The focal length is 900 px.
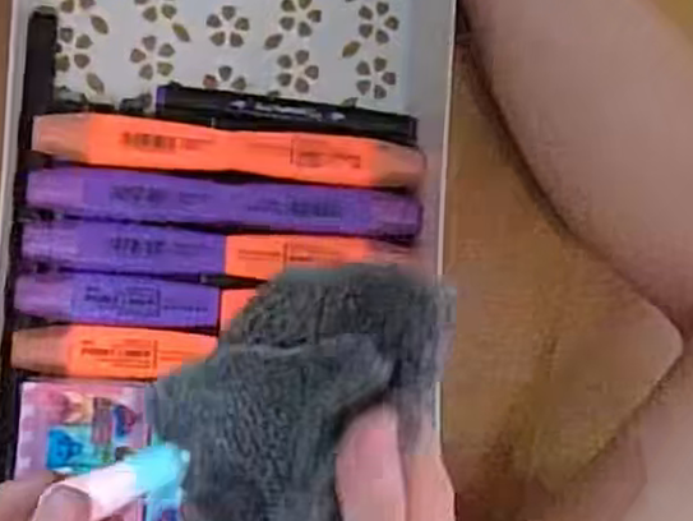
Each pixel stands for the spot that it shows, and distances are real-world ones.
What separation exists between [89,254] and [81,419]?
83 mm

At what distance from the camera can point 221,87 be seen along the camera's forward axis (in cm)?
50.2

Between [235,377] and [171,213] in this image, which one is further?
[171,213]

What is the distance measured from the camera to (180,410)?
0.318m

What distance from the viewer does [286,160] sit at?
47.8cm

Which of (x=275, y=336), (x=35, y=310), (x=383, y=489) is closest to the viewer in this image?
(x=383, y=489)

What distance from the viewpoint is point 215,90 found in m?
0.499

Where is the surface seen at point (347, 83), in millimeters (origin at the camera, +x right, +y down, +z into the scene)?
(0, -102, 520)

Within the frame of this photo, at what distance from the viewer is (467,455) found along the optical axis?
532mm

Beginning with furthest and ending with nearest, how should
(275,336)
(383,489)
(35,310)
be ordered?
(35,310)
(275,336)
(383,489)

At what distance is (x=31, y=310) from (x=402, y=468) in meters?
0.251

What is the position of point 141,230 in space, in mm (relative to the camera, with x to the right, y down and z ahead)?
(-107, -16, 461)

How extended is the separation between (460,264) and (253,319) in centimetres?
26.0

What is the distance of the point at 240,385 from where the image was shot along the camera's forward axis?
302 mm

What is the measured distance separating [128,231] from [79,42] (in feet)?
0.373

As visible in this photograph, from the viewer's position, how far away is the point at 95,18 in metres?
0.485

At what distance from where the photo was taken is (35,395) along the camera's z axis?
42.0 centimetres

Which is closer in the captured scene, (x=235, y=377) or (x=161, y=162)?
(x=235, y=377)

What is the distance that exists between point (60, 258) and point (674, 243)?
1.008ft

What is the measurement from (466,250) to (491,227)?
2.0 cm

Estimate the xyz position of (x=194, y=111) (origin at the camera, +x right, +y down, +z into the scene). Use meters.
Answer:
(-0.084, -0.081, 0.486)

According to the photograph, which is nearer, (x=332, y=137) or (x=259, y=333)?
(x=259, y=333)

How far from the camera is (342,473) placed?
266 mm
